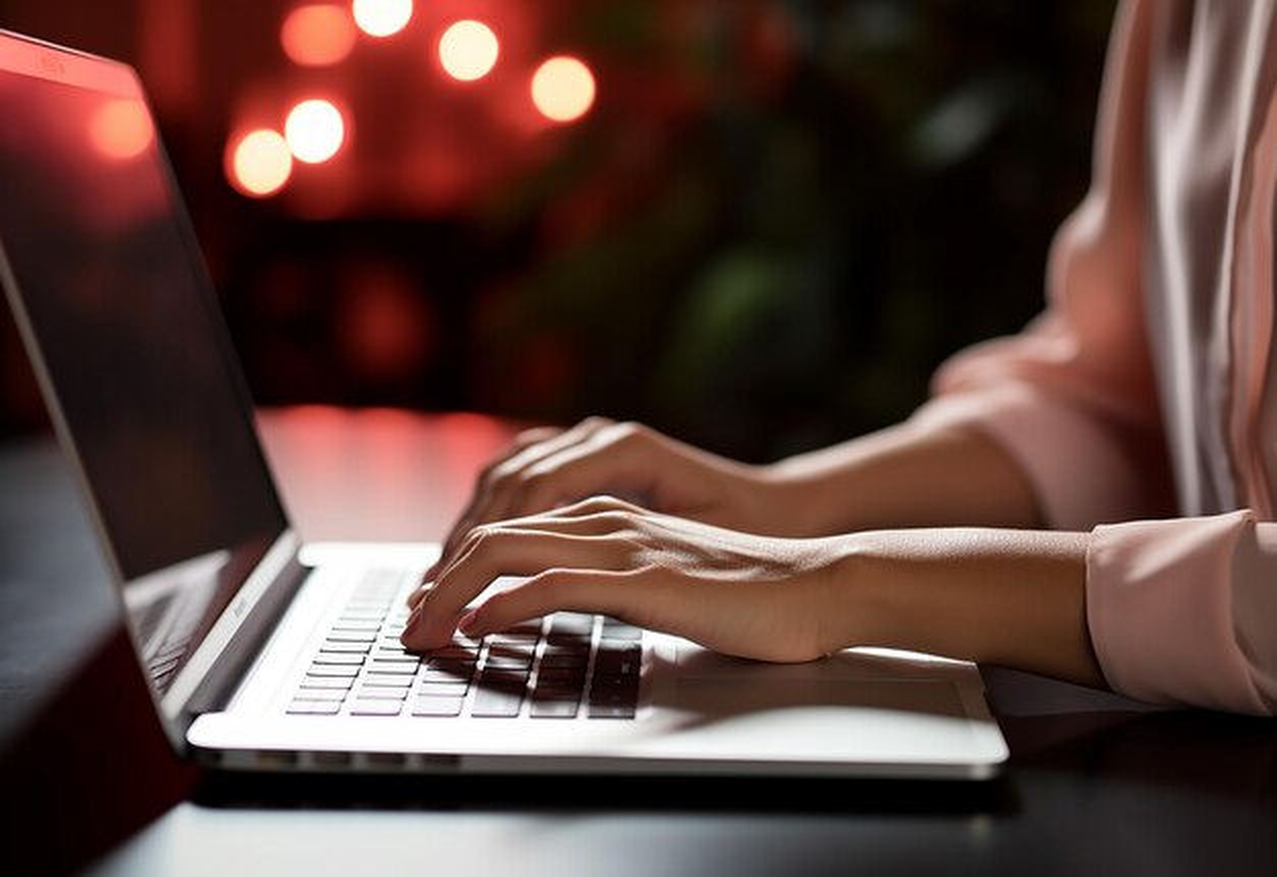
The 3D distance between the point at (x=1006, y=376) and the laptop keyboard at (x=468, y=665) comes to 41.8 centimeters.
Relative to the camera, the point at (x=1006, y=376) sits at a depth of 106.5 centimeters.
The scene depth at the laptop keyboard is 72.1 centimeters.
The point at (x=1237, y=643) lies at roughly 70.7 centimeters from the camera.
The depth of the point at (x=927, y=659) is 73.0 centimeters.
Relative to the camera, the point at (x=714, y=737) sits at a depth of 66.1 centimeters.
